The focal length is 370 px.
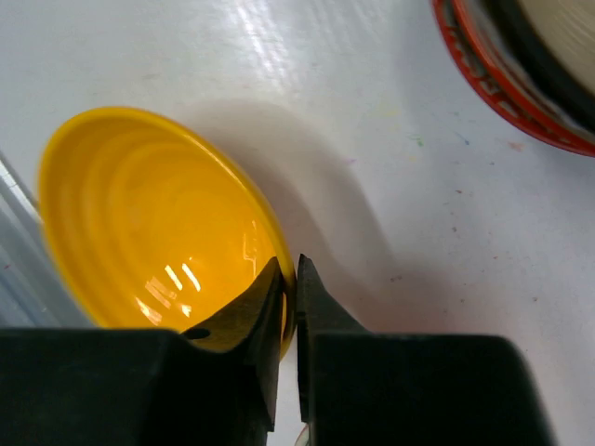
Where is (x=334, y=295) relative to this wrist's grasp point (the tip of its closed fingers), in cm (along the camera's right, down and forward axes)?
(2.0, 2.0, 4.1)

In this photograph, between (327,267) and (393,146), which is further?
(327,267)

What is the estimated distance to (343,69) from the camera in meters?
0.150

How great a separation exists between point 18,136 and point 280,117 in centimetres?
15.1

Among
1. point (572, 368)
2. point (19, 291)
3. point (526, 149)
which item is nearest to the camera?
point (526, 149)

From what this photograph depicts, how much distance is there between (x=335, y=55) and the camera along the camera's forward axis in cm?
14.8

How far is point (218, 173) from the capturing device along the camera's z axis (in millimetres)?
161

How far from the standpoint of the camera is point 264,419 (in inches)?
3.27

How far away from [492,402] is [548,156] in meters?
0.146

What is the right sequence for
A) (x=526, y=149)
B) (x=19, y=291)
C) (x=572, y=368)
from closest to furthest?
(x=526, y=149), (x=572, y=368), (x=19, y=291)

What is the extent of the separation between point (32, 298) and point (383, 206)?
23.8 cm

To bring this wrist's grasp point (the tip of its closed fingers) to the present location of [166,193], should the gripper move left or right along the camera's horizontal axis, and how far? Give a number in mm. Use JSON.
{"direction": "left", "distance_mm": 60}

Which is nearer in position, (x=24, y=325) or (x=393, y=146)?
(x=393, y=146)

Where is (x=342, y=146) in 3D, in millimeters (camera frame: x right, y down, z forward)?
(16, -33, 161)

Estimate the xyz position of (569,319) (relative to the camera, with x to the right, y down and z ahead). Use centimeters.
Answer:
(12.2, 4.5, 16.7)

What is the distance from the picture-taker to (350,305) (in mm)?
190

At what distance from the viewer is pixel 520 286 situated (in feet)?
0.546

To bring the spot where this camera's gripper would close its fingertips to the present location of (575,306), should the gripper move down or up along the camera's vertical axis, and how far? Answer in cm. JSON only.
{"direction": "down", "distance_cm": 2.0}

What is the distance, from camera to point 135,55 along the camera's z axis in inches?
6.57

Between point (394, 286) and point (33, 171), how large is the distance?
8.22 inches

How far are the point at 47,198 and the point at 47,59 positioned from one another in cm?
7.3

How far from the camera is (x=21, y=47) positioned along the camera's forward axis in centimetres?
17.8

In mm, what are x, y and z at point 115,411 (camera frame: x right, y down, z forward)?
(-16, 16, 30)

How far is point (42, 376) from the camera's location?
3.2cm

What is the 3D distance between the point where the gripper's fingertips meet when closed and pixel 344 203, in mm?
42

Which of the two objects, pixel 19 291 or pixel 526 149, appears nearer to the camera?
pixel 526 149
